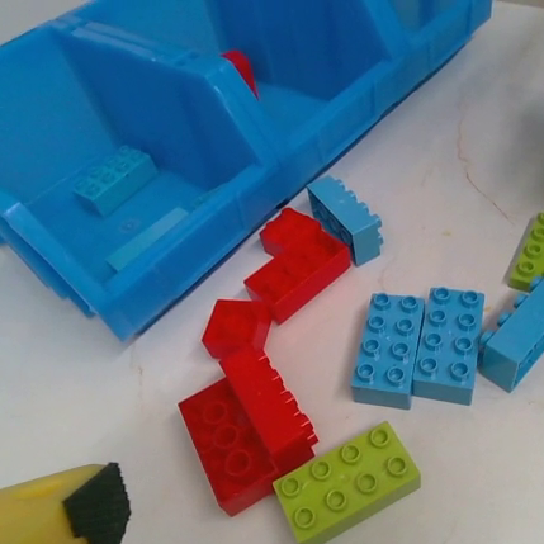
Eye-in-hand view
The true length of the green eight-stud brick near (x=348, y=482), not its pixel size, is 6.3 cm.
The true width of the green eight-stud brick near (x=348, y=482) is 3.4 cm.
Along the camera's viewing axis, the red brick near (x=247, y=425) is 25.6 cm out.
